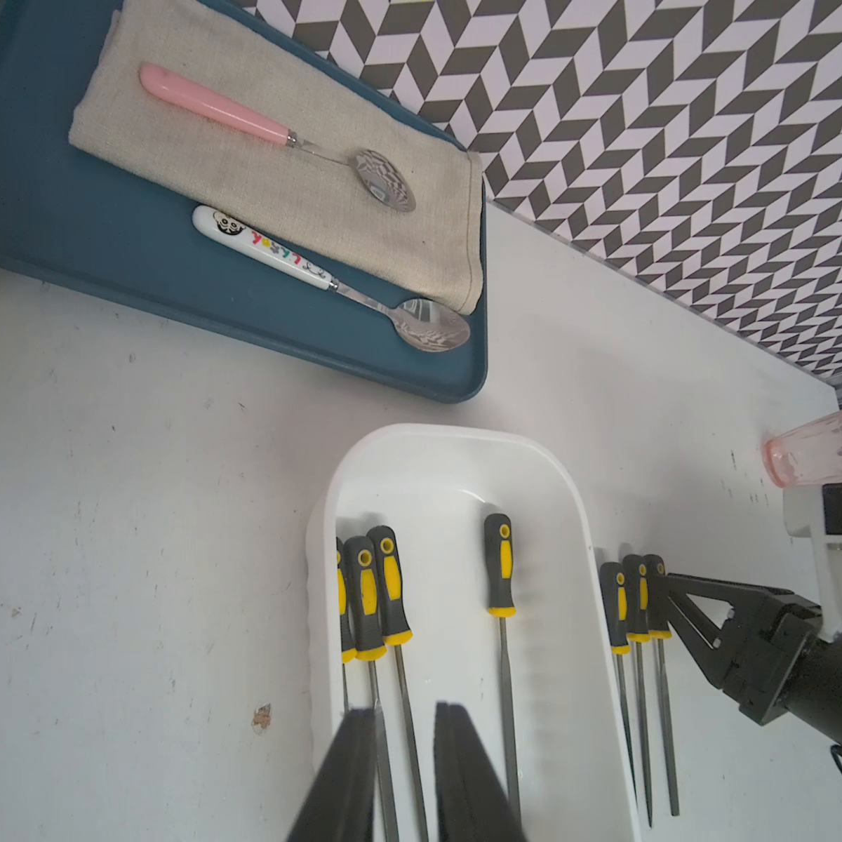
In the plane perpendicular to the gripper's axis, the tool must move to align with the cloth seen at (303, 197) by 4.6 centimeters to the left and 8.4 centimeters up.
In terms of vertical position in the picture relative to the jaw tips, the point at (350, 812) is further down.
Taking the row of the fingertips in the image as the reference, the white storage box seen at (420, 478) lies above it.
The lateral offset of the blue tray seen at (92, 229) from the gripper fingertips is 15.7 centimeters to the left.
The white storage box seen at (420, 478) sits 22.7 centimeters from the gripper's fingertips.
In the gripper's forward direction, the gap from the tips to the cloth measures 29.9 centimeters.
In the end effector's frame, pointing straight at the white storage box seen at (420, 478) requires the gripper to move down.
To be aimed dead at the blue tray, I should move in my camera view up.
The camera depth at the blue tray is 26.5 centimeters.
